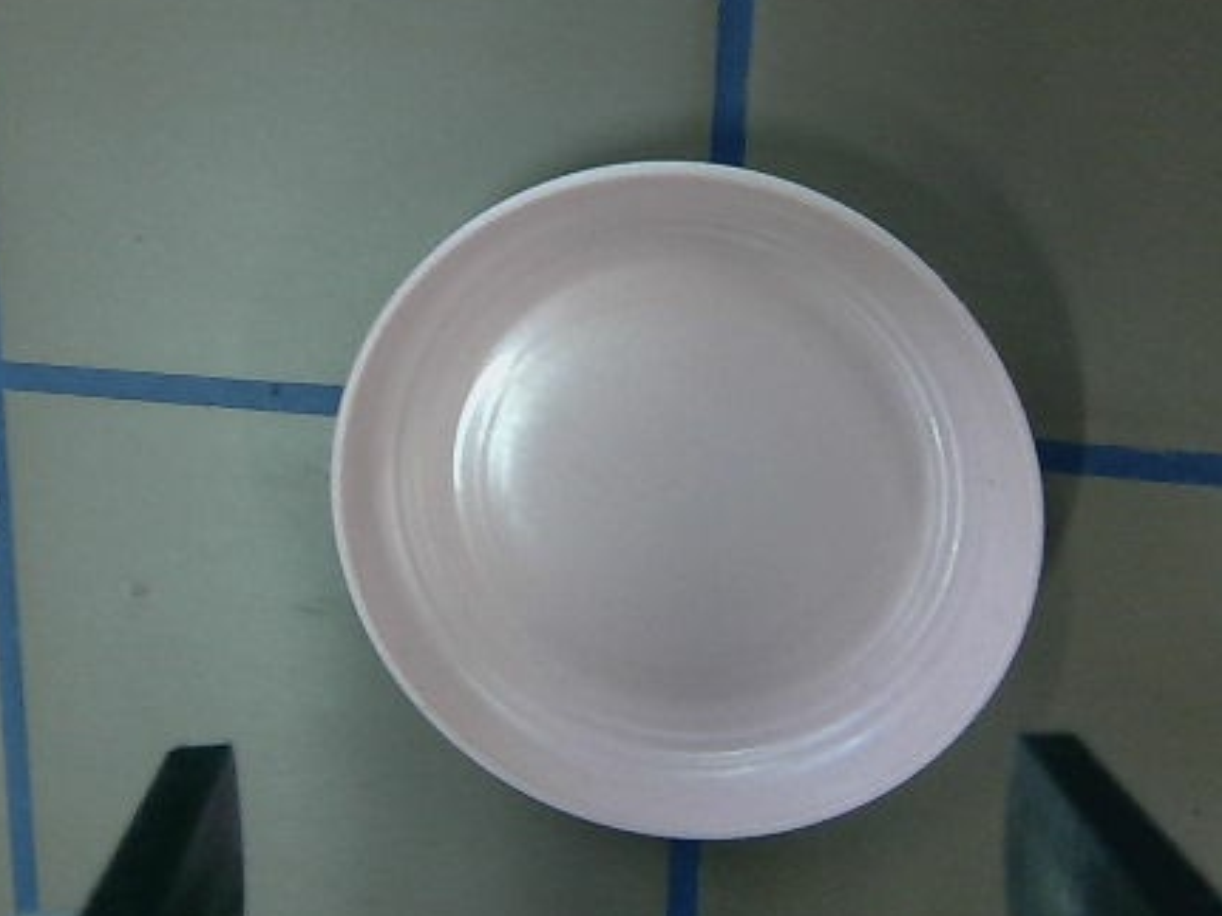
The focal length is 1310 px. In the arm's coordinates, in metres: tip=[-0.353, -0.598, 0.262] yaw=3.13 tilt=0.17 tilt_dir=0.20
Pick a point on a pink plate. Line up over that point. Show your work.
Pink plate: pixel (690, 480)
Spot straight below the gripper: (692, 373)
Offset right in the image ≈ -0.001 m
Offset up in the image ≈ -0.035 m
Image right, in the arm's axes = (cos(yaw), sin(yaw)) = (cos(3.13), sin(3.13)) = (-1.000, 0.012)
Image up, in the arm's axes = (-sin(yaw), cos(yaw)) = (-0.012, -1.000)
Move = offset right * image right + offset up * image up = -0.001 * (-1.000, 0.012) + (-0.035) * (-0.012, -1.000) = (0.001, 0.035) m
Target = tip + move = (-0.353, -0.598) + (0.001, 0.035) = (-0.352, -0.563) m
Length of the move = sqrt(0.001^2 + 0.035^2) = 0.035 m
Lined up already (within 0.02 m)? 0.035 >= 0.02, so no
